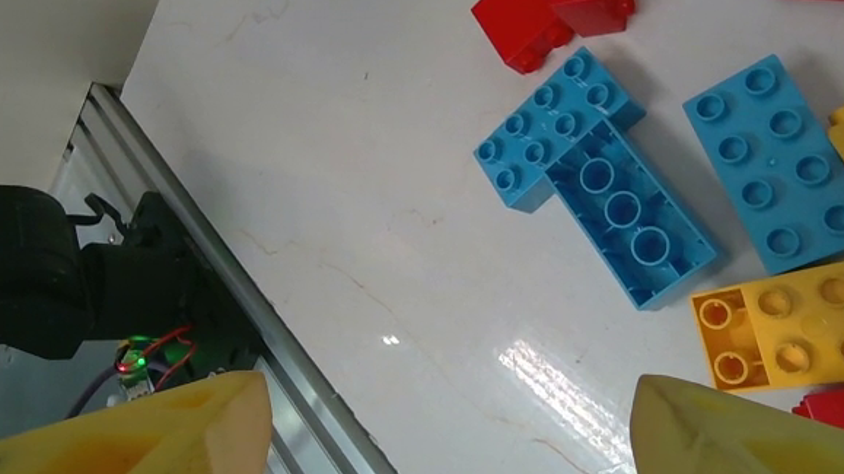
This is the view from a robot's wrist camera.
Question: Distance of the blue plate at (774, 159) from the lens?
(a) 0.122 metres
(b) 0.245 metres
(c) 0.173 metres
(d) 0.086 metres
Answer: c

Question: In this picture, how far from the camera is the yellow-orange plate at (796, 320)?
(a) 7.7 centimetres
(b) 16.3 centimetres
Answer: b

